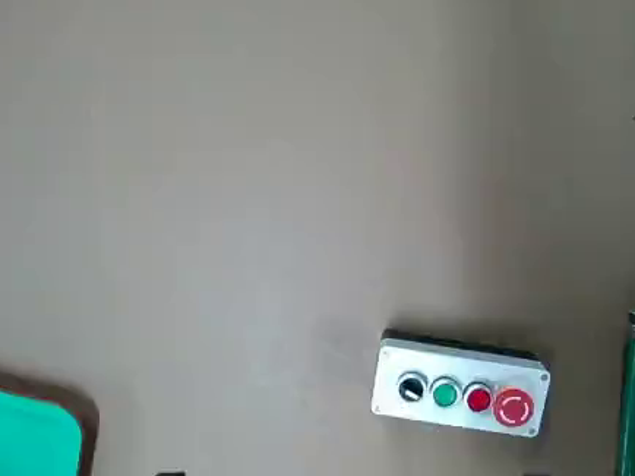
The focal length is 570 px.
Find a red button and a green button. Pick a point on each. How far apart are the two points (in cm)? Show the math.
Red button: pixel (514, 404), depth ≈ 54.2 cm
Green button: pixel (446, 394), depth ≈ 55.1 cm
Gap in the image plane ≈ 6.4 cm
Depth gap = 55.1 − 54.2 = 0.9 cm
Straight-line distance = √(gap in the image plane² + depth gap²) = √(6.4² + 0.9²) = 6.5 cm
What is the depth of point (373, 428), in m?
0.641
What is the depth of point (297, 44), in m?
0.561
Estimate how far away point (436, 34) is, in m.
0.559
